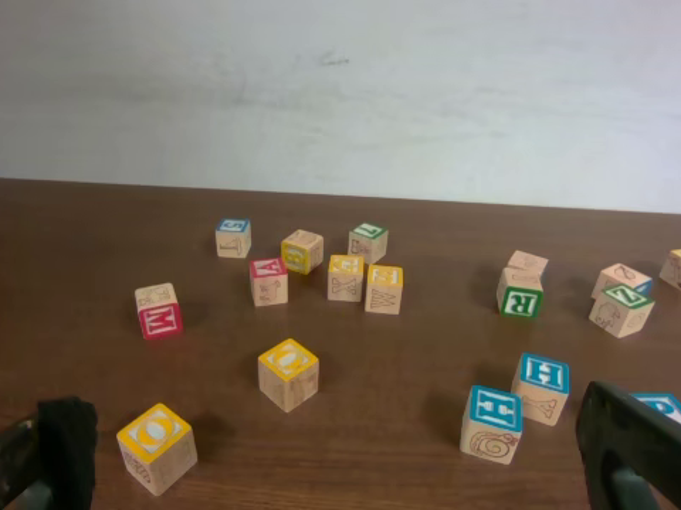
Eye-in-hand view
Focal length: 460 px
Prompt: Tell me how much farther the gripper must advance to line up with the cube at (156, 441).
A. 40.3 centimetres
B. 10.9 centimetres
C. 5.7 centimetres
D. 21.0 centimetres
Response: B.

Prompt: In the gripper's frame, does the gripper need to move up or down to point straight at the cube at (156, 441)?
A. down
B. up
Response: A.

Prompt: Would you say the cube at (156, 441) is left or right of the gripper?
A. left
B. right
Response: A.

